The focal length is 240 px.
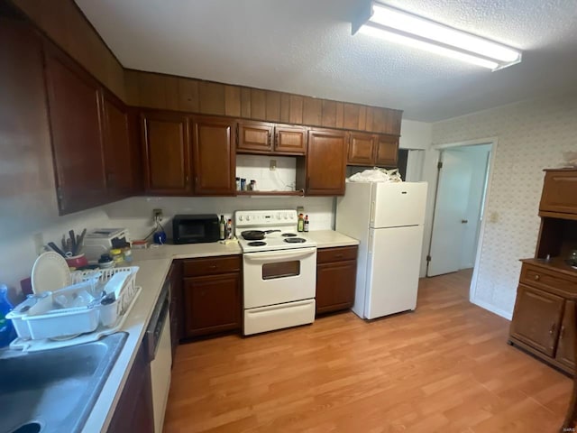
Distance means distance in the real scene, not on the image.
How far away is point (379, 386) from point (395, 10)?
2474 mm

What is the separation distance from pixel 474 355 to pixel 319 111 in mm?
2831

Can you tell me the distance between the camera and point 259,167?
2.84 m

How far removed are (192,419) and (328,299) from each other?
5.33ft

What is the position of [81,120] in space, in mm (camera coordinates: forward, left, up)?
(1323, 1126, 523)

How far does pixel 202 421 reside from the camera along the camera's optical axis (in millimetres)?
1573

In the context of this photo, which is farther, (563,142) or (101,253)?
(563,142)

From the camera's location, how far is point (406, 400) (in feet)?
5.79

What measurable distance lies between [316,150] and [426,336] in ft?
7.45

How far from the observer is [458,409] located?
5.55 feet

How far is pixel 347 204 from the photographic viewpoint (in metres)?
2.96

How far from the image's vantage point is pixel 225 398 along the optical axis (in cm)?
175

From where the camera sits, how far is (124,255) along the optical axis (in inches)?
74.7

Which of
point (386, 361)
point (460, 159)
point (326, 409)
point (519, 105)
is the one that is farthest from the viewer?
point (460, 159)

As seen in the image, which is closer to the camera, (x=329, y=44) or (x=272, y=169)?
(x=329, y=44)

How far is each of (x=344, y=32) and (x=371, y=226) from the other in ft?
5.70

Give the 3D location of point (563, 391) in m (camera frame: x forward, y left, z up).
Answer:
(1.84, -2.08, -1.33)

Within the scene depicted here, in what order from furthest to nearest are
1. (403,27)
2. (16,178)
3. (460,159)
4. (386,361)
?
(460,159)
(386,361)
(403,27)
(16,178)

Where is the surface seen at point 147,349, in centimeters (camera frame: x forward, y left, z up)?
(114, 66, -62)

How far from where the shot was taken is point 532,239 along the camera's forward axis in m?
2.58

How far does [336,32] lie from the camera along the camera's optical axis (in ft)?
4.86

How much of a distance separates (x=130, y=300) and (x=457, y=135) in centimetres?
400

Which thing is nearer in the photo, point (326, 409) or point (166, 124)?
point (326, 409)
